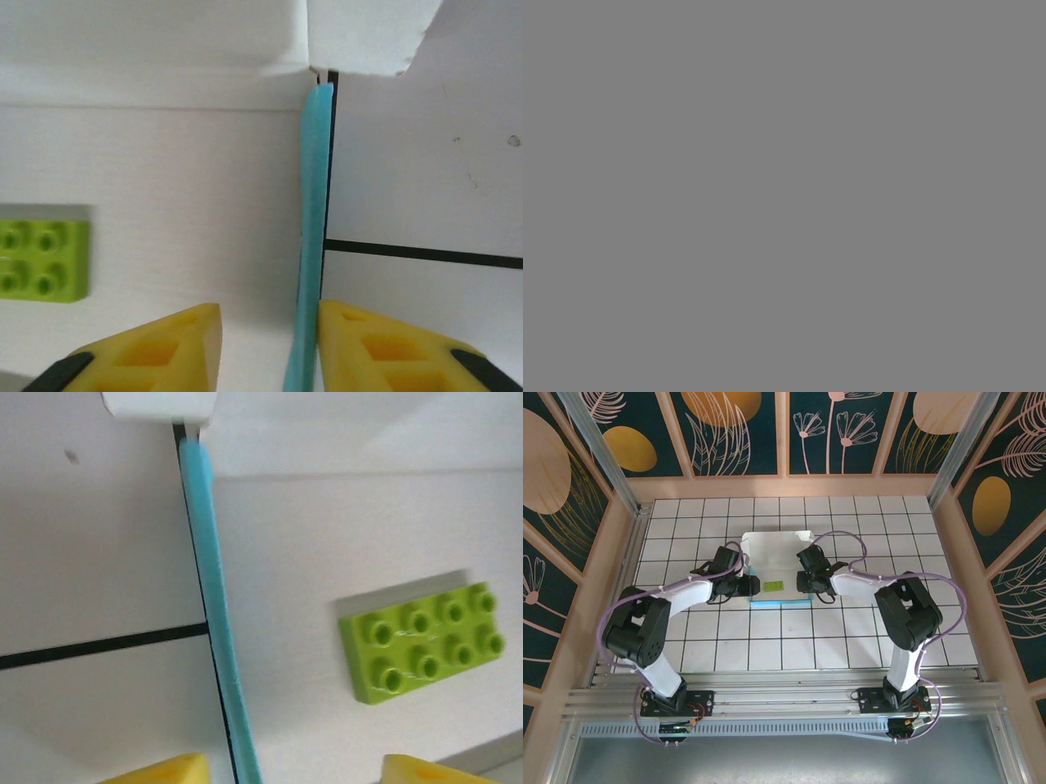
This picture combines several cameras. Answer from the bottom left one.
Measured left/right from the fingertips, the brick @ (429, 639) sits 2 inches right.
Along the camera's viewing axis, the brick @ (429, 639) is 6 inches out.
